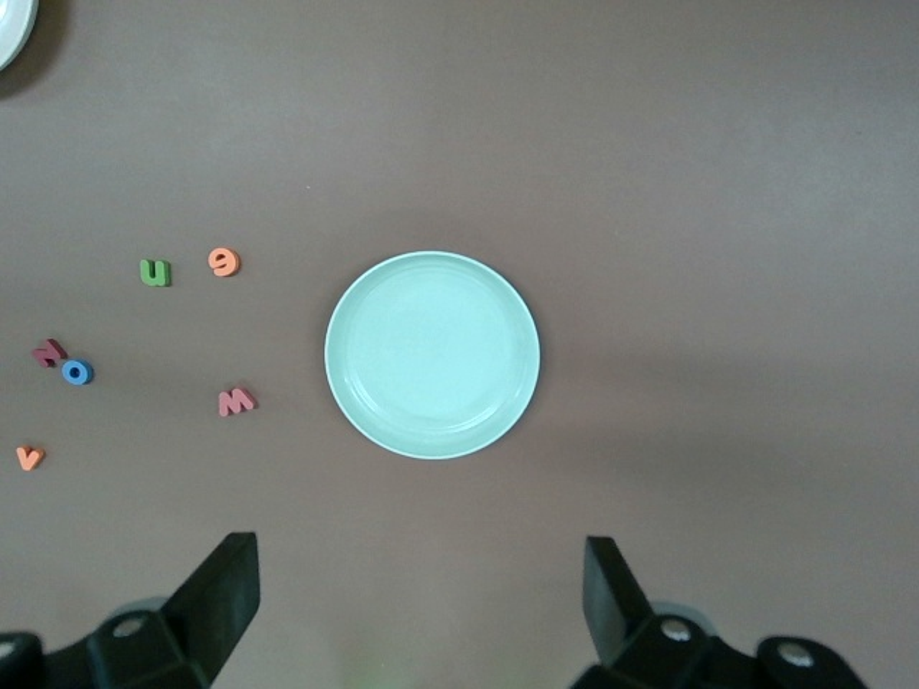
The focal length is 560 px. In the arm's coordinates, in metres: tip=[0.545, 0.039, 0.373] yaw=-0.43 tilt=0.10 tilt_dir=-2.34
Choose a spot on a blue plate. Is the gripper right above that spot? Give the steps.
Blue plate: pixel (432, 340)
Going straight down, the gripper lands at: (460, 328)
Gap right in the image: about -0.026 m
Gap up in the image: about -0.012 m
Image right, in the arm's axes = (cos(yaw), sin(yaw)) = (cos(-0.43), sin(-0.43)) = (0.909, -0.417)
Image up, in the arm's axes = (-sin(yaw), cos(yaw)) = (0.417, 0.909)
Move = gap right * image right + gap up * image up = -0.026 * (0.909, -0.417) + (-0.012) * (0.417, 0.909) = (-0.029, 0.000) m
Goal = tip + move = (0.545, 0.039) + (-0.029, 0.000) = (0.516, 0.039) m
Length of the move = sqrt((-0.029)^2 + 0.000^2) = 0.029 m
Lined up (within 0.02 m)? 0.029 >= 0.02, so no
